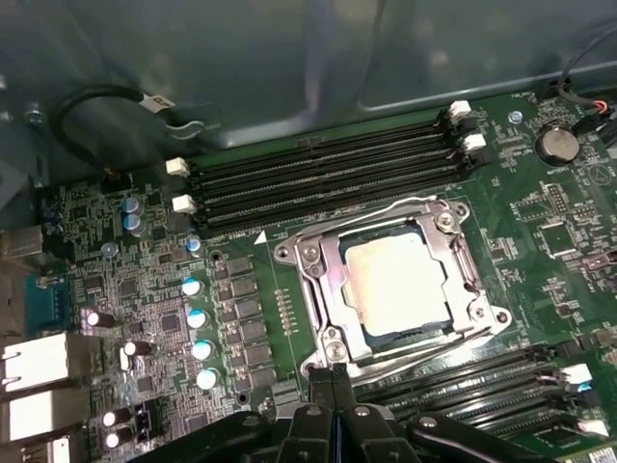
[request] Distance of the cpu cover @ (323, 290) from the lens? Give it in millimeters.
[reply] I'd say 178 mm.
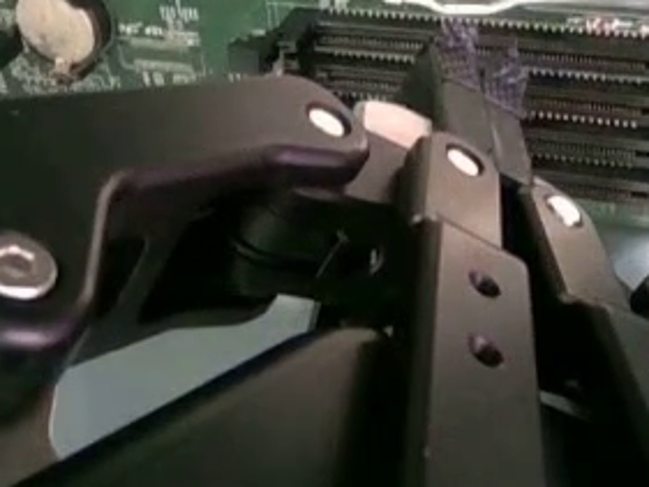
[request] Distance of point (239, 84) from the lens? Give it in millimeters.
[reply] I'd say 110 mm.
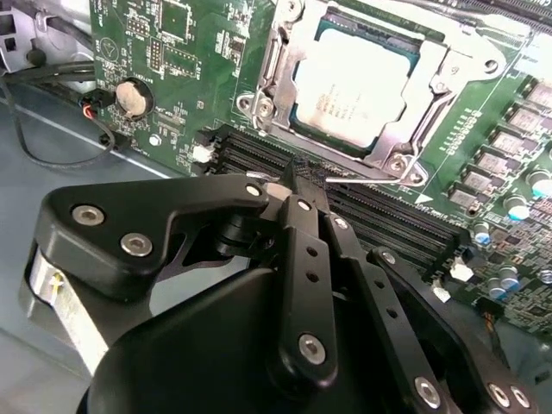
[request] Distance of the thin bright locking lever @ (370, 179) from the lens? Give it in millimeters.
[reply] I'd say 176 mm.
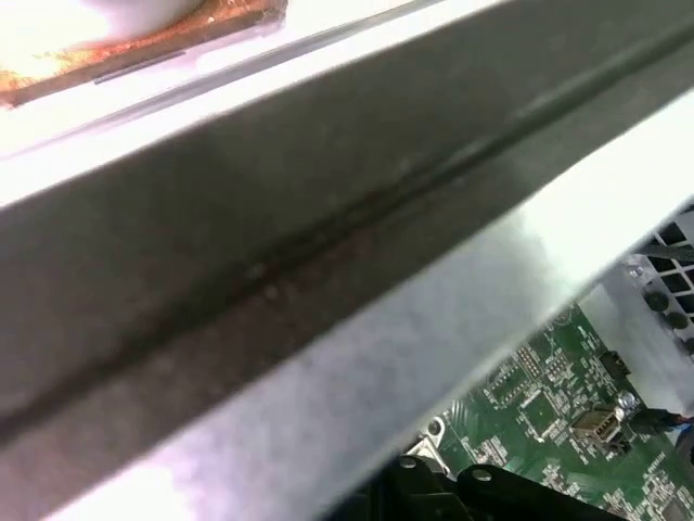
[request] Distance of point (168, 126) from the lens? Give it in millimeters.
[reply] I'd say 199 mm.
